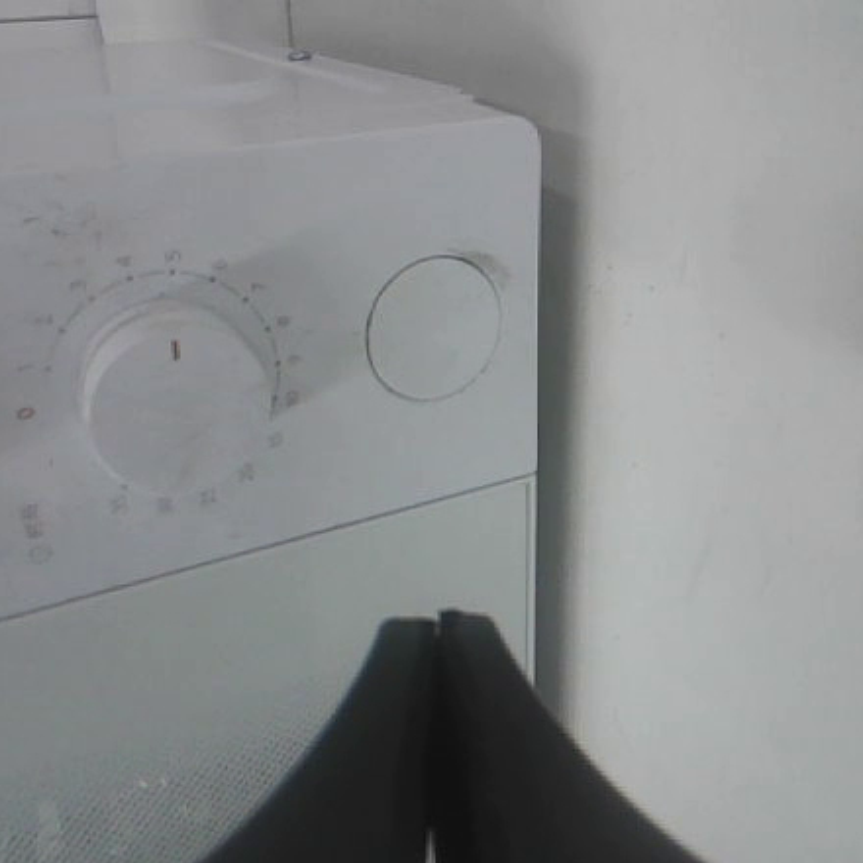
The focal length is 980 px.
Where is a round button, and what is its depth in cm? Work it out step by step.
Pixel: (434, 332)
Edge pixels: (433, 259), (433, 399)
Apparent size = 399 - 259 = 140 px
Physical size ≈ 3.4 cm
Depth = focal length · physical size / apparent size = 980 · 3.4 / 140 = 23.8 cm
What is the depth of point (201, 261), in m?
0.20
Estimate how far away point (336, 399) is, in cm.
22.9
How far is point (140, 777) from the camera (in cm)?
24.8
